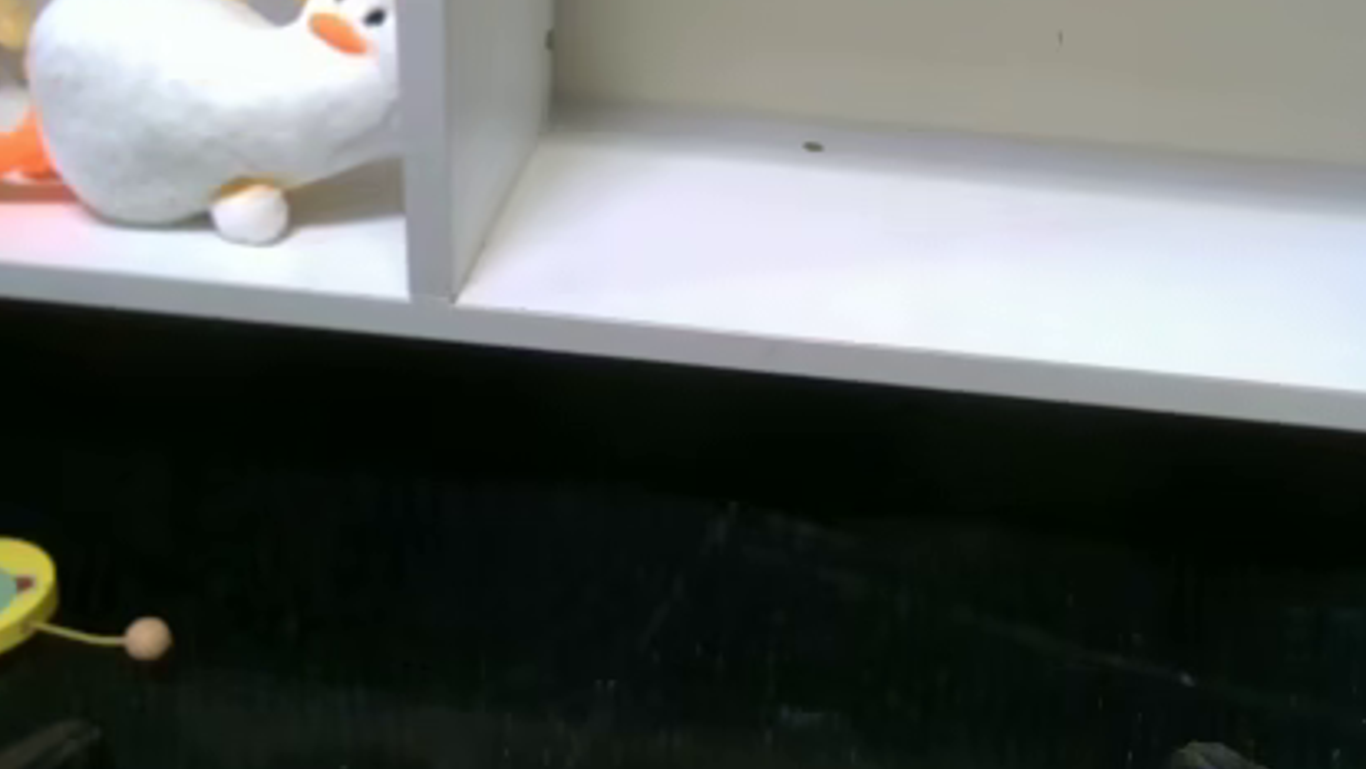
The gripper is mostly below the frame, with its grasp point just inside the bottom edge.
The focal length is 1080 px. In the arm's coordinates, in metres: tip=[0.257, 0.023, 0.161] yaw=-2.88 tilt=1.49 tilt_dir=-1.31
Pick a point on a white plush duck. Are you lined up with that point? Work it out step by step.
White plush duck: at (206, 110)
Going straight down, the gripper lands: below the image
Gap right in the image: about -0.134 m
Gap up in the image: about 0.249 m
Image right, in the arm's axes = (cos(yaw), sin(yaw)) = (cos(-2.88), sin(-2.88)) = (-0.966, -0.259)
Image up, in the arm's axes = (-sin(yaw), cos(yaw)) = (0.259, -0.966)
Move = gap right * image right + gap up * image up = -0.134 * (-0.966, -0.259) + 0.249 * (0.259, -0.966) = (0.194, -0.206) m
Target = tip + move = (0.257, 0.023) + (0.194, -0.206) = (0.451, -0.183) m
Distance to move = sqrt(0.194^2 + (-0.206)^2) = 0.283 m
Lined up (within 0.02 m)? 0.283 >= 0.02, so no
